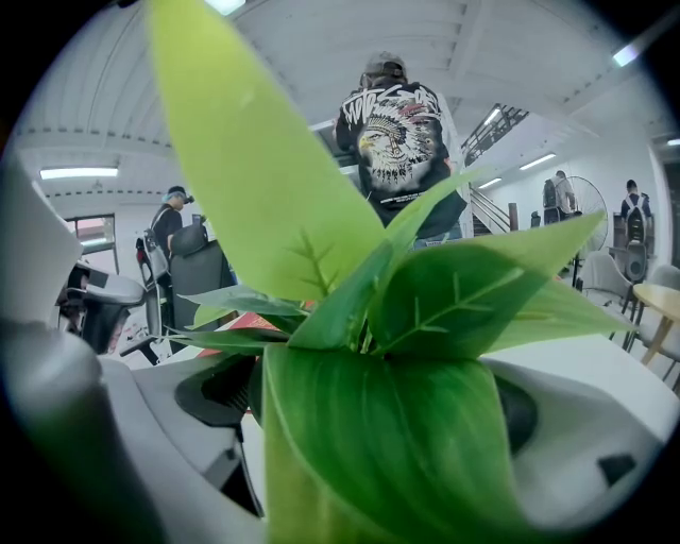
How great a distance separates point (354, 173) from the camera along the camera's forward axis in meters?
1.04

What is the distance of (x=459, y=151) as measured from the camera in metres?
0.77

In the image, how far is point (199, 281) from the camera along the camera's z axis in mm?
614

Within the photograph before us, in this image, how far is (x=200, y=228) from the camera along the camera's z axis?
574 mm

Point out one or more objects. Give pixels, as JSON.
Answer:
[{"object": "leaves", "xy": [361, 318]}]

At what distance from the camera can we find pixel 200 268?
0.62 metres

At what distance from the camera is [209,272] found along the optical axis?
1.973ft
